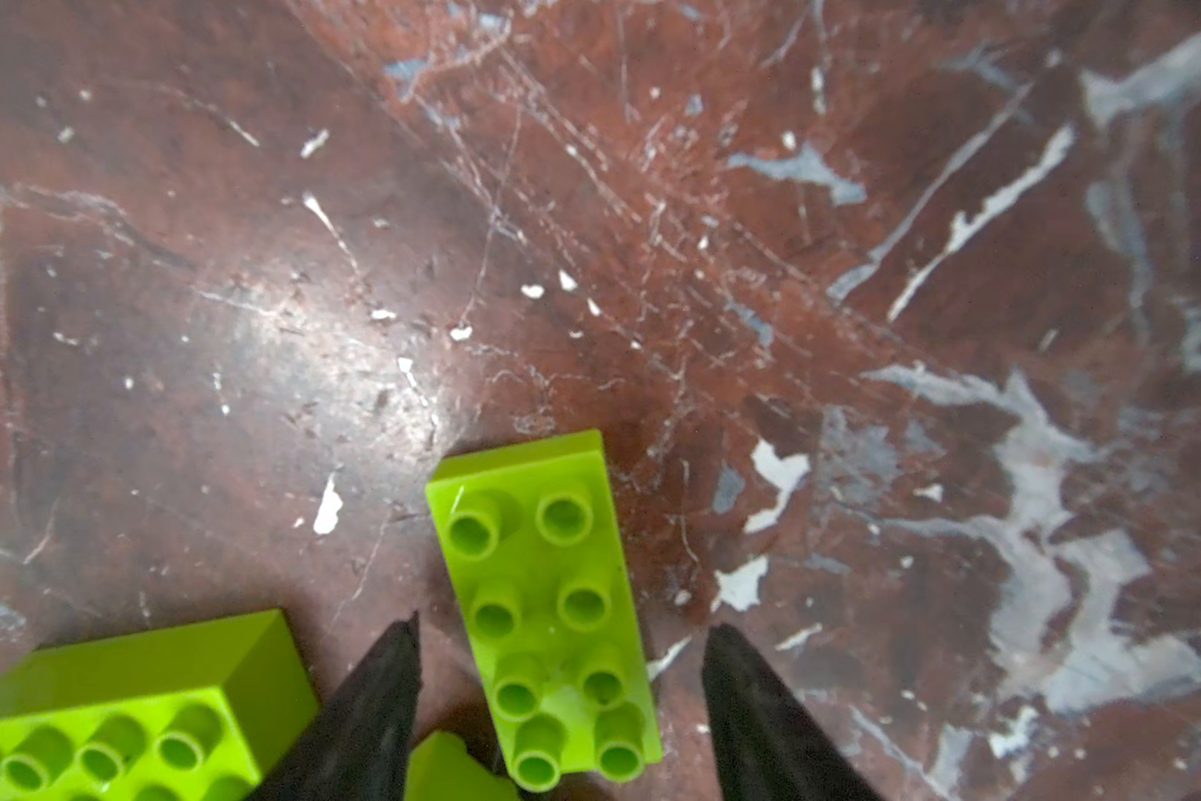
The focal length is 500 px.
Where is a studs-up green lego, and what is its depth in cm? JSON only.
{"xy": [522, 503], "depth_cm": 8.6}
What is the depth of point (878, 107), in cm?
7.7
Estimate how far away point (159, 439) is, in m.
0.099
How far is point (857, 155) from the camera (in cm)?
7.9
